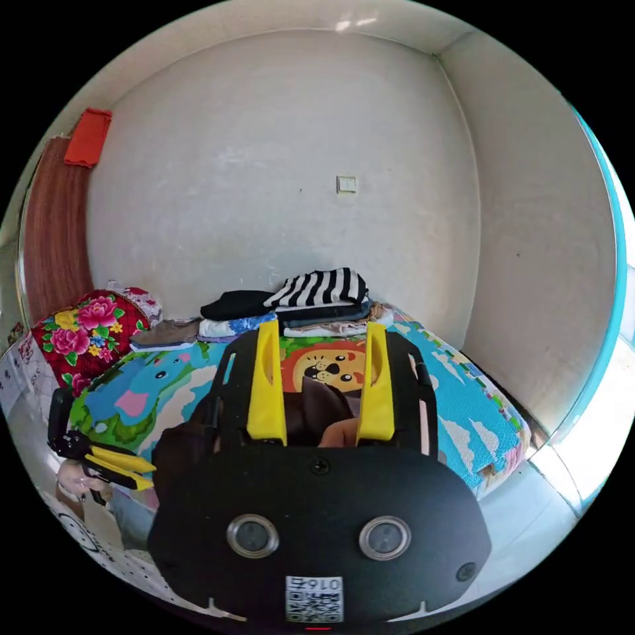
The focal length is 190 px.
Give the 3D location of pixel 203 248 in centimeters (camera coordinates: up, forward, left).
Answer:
(54.3, 110.7, 82.3)

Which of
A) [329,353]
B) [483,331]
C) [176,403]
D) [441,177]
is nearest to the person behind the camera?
[176,403]

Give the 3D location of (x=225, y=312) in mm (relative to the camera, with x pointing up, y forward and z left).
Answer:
(68, 913, 501)

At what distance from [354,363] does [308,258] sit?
829mm

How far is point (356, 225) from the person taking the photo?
1168 millimetres

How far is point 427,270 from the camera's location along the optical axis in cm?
137.2

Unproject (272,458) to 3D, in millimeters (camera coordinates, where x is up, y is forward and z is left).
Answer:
(-40, 47, 14)

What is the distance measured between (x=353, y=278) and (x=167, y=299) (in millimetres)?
1436

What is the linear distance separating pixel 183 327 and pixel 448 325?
225.3 cm

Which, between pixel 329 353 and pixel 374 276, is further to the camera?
pixel 374 276

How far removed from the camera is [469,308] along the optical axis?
159.1cm

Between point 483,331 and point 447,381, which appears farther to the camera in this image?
point 483,331

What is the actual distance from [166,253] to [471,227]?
2.604m

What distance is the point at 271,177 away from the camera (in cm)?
97.0

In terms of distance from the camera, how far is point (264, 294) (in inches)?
43.26

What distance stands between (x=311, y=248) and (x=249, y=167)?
2.354ft

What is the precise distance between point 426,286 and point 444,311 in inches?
14.03

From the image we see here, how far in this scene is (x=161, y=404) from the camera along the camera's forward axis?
1.608 ft

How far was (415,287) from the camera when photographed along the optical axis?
1.412 meters

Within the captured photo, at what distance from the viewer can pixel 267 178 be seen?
969 mm

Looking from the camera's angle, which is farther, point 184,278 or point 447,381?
point 184,278

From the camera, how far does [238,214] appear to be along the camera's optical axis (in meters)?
1.049

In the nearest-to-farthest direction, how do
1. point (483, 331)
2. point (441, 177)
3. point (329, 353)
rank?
point (329, 353) < point (441, 177) < point (483, 331)
